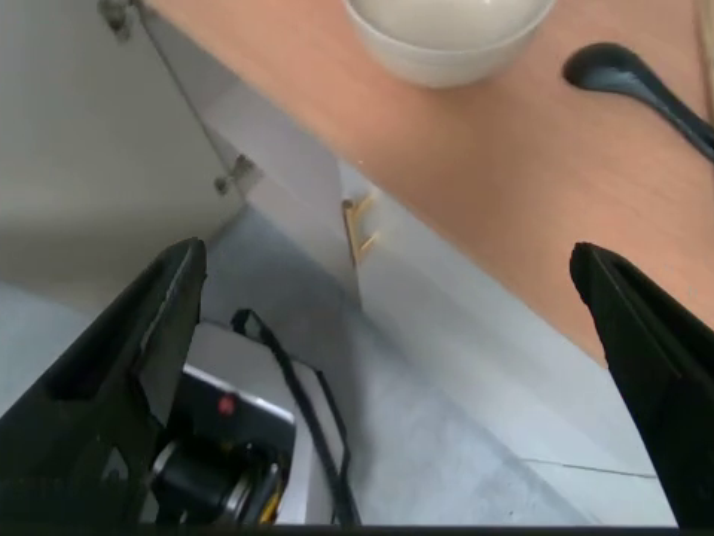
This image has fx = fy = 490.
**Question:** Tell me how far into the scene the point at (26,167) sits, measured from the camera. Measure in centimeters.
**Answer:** Around 63.2 centimeters.

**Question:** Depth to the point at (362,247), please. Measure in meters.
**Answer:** That's 0.526 meters.

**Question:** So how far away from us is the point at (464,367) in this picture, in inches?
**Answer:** 25.1 inches from the camera.

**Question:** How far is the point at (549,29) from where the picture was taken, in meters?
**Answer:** 0.403 meters, roughly.

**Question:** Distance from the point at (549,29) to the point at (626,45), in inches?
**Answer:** Approximately 2.6 inches.

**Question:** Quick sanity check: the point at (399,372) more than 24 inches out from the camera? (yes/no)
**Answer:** Yes.

